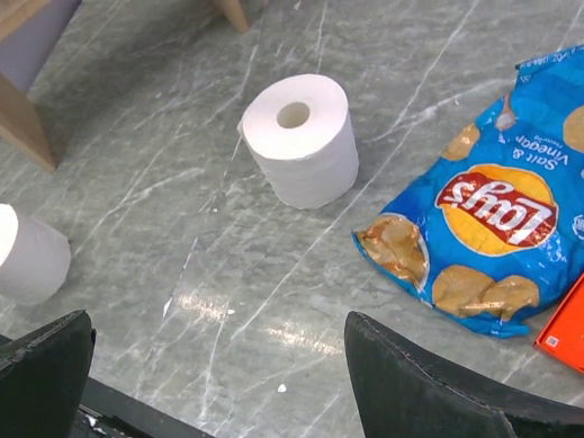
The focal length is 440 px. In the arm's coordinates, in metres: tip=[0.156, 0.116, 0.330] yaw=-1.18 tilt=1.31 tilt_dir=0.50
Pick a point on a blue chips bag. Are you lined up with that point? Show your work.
Blue chips bag: at (476, 242)
Going straight down, the gripper lands at: (356, 412)
Offset right in the picture ≈ 0.133 m
Offset up in the picture ≈ 0.149 m
Picture right, in the arm's axes = (cos(yaw), sin(yaw)) = (cos(-1.18), sin(-1.18)) = (0.381, -0.925)
Picture up, in the arm's axes = (-sin(yaw), cos(yaw)) = (0.925, 0.381)
Move = offset right × picture right + offset up × picture up = 0.133 × (0.381, -0.925) + 0.149 × (0.925, 0.381) = (0.188, -0.066) m
Goal = tip + move = (0.156, 0.116) + (0.188, -0.066) = (0.344, 0.050) m
Length of the move = √(0.188² + (-0.066)²) = 0.199 m
Lined up (within 0.02 m)? 0.199 ≥ 0.02, so no
